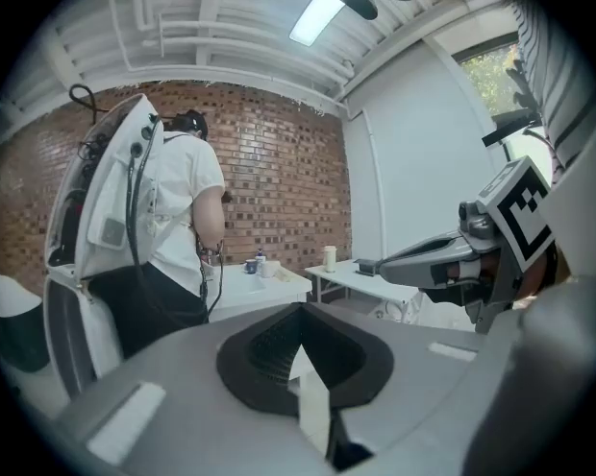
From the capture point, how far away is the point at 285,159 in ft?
3.843

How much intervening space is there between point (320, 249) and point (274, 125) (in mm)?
1252

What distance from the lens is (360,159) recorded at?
1368mm

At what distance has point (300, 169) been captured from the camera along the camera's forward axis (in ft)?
4.092

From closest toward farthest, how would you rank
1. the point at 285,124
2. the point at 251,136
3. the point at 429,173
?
the point at 429,173, the point at 251,136, the point at 285,124

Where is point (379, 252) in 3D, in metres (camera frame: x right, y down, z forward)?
(0.777, 0.147, 1.276)

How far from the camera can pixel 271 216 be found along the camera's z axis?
113.5 cm

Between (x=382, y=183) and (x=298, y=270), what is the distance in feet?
3.655

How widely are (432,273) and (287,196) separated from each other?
3.875 ft

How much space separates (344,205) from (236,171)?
3.663 feet

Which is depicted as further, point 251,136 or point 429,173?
point 251,136

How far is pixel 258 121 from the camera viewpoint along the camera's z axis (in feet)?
3.387

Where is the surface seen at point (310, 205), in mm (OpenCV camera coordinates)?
(119, -298, 1308)

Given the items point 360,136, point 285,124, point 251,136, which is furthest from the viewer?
point 360,136

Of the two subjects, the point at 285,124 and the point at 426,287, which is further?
the point at 285,124

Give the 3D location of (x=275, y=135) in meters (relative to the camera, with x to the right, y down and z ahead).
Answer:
(-0.205, -0.912, 1.117)

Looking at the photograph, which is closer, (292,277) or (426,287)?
(426,287)

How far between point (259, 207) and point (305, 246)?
20.47 inches

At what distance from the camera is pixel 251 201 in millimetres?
1056

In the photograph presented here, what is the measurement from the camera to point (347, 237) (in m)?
1.540

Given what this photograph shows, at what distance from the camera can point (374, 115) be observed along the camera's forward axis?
1.104 metres

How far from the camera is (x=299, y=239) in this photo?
4.134ft

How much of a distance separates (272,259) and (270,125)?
1192 mm
